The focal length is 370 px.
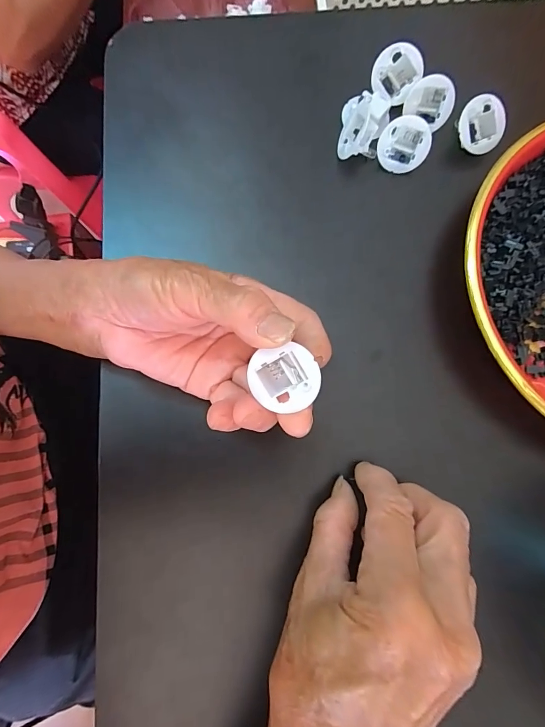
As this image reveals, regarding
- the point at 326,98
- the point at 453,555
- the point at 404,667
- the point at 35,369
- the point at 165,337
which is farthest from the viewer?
the point at 35,369

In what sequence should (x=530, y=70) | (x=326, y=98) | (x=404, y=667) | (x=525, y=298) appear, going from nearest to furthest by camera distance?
(x=404, y=667), (x=525, y=298), (x=530, y=70), (x=326, y=98)

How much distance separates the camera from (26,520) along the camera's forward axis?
0.318 metres

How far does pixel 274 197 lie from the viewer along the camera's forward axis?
471mm

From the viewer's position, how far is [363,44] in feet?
0.987

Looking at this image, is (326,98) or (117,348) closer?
(117,348)

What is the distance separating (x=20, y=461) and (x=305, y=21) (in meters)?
0.433

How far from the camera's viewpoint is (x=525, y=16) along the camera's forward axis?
27.9 cm

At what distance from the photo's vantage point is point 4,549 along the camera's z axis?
0.988ft

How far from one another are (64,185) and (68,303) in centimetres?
68.2

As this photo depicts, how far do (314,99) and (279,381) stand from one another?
0.321 m

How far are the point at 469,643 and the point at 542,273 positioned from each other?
0.199 m

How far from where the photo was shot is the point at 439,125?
25.4cm

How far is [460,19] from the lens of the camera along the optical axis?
0.280 m

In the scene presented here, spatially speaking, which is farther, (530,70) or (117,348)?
(530,70)

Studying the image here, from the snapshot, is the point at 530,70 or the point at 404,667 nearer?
the point at 404,667

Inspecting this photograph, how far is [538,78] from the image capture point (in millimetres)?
300

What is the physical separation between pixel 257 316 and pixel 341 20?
28.0 cm

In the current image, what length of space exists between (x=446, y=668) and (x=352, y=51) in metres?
0.410

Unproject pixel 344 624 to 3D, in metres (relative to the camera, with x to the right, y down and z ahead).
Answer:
(0.028, 0.101, 0.141)

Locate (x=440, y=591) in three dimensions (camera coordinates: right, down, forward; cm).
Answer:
(6.7, 9.1, 14.6)

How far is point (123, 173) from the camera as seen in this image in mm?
440

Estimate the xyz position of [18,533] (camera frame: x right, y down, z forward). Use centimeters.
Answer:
(-22.0, 14.7, 31.7)
